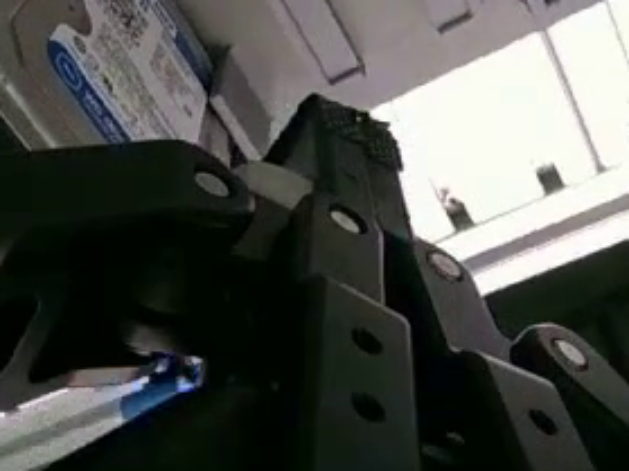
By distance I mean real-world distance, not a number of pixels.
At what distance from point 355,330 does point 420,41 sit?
24.8 cm

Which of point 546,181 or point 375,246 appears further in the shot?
point 546,181

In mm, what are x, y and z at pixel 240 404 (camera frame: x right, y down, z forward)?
(-7, 16, 87)

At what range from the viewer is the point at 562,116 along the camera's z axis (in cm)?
35.5

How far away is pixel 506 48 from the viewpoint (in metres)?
0.34

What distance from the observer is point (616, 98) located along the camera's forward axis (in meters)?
0.35

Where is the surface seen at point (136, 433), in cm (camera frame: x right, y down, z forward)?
(-1.6, 1.7, 7.9)

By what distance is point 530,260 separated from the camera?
15.46 inches

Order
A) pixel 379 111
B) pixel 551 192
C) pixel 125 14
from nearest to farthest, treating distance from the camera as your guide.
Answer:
pixel 125 14 → pixel 379 111 → pixel 551 192

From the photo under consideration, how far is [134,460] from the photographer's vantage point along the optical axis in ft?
0.25

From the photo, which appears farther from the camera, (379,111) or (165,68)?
(379,111)

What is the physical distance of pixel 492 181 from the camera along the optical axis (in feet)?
1.22

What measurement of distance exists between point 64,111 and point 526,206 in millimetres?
230

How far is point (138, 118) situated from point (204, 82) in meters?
0.07

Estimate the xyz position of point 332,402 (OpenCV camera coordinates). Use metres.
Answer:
(0.002, 0.015, 0.081)

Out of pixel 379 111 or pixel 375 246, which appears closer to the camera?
pixel 375 246

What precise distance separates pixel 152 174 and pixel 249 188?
21mm

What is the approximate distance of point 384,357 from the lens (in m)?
0.09

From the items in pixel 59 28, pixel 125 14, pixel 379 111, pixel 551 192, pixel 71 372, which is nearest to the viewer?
pixel 71 372

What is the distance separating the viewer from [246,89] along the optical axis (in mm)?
329

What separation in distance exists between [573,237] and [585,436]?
28.7cm

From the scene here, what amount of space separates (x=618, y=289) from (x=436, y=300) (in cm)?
135.6

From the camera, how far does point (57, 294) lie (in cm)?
10.1
